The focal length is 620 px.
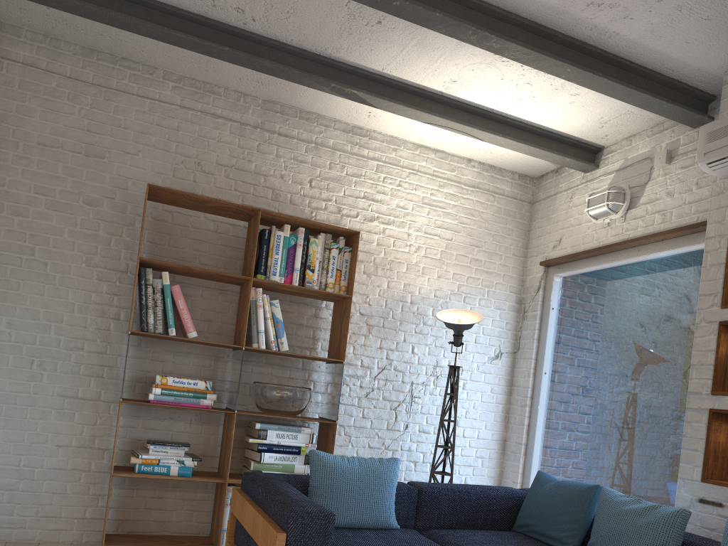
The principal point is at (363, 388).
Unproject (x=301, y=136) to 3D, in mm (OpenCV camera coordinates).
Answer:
(-430, -1745, 4286)

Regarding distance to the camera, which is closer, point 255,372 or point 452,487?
point 452,487

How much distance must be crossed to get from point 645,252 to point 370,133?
2.07 m

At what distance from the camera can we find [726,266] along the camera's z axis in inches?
123

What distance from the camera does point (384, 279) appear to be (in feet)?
14.9

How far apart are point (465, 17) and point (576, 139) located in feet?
5.35

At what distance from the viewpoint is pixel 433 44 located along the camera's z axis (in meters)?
3.33

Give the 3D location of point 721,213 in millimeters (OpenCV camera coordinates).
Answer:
(1837, -898, 3181)

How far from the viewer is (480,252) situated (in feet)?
15.9

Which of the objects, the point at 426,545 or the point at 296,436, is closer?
the point at 426,545

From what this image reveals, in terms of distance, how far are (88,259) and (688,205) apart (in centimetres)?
360

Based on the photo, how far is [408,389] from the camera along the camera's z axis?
466 cm

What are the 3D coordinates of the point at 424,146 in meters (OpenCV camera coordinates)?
(0.45, -1.81, 4.64)

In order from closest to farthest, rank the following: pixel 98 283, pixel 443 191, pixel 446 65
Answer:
pixel 446 65 < pixel 98 283 < pixel 443 191

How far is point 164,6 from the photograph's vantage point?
10.7 ft

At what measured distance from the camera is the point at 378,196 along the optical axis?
4.51m

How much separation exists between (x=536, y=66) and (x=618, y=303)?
5.49 feet

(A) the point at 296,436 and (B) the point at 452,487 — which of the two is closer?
(B) the point at 452,487

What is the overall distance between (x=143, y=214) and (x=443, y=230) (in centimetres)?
219

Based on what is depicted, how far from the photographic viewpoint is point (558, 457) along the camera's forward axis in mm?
4522

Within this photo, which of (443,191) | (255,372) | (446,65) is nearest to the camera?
(446,65)

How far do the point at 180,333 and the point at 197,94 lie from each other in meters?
1.55

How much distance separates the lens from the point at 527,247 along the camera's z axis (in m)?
5.01
